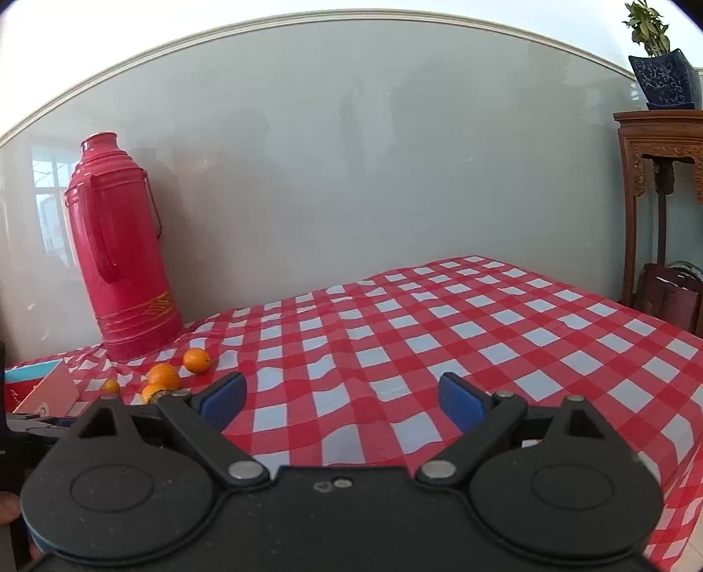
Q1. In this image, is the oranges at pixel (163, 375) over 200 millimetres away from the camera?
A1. Yes

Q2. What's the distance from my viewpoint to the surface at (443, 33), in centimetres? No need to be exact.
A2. Close to 51 centimetres.

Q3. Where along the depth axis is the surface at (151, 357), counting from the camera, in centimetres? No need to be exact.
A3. 43 centimetres or so.

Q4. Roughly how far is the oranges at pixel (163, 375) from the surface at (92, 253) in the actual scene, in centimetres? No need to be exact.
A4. Best guess: 23 centimetres.

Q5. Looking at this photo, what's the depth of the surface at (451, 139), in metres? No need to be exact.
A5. Looks like 0.58 metres.

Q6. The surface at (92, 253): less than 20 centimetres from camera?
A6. No

